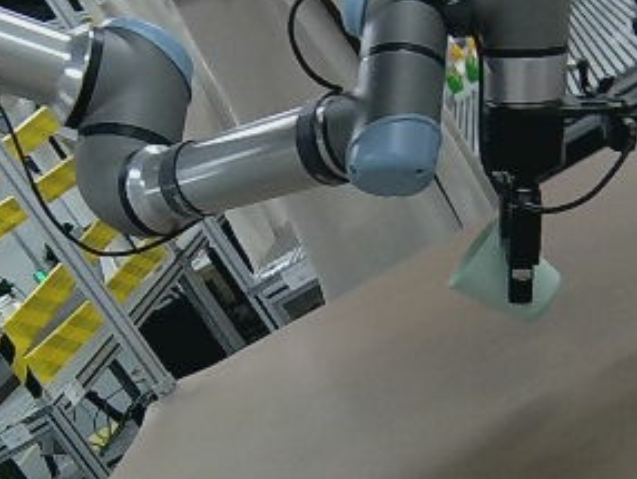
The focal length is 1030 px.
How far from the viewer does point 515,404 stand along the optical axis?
3.245 ft

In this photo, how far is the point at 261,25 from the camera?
88.42 inches

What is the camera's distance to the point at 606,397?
2.958 ft

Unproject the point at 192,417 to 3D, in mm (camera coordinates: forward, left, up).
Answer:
(1606, 199, -281)

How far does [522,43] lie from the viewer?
85.1 centimetres

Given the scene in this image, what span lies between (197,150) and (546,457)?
1.364 ft

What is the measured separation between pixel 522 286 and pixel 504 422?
14.6 cm

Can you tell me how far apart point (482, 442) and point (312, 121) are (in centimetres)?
33.8

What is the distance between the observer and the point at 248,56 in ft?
7.47

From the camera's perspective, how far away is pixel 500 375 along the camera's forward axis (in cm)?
107.5

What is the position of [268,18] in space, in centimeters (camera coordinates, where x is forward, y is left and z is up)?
(223.8, 10.8, 46.8)

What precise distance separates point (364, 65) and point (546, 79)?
0.487ft

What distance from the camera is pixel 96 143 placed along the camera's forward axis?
1.01 m

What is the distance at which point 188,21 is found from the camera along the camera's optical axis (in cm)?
227.0

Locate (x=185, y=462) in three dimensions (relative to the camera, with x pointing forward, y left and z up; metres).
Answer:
(1.429, 0.187, -0.314)

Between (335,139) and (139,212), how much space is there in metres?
0.23

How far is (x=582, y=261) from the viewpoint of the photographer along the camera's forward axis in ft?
4.04

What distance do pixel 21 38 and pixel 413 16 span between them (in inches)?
15.81
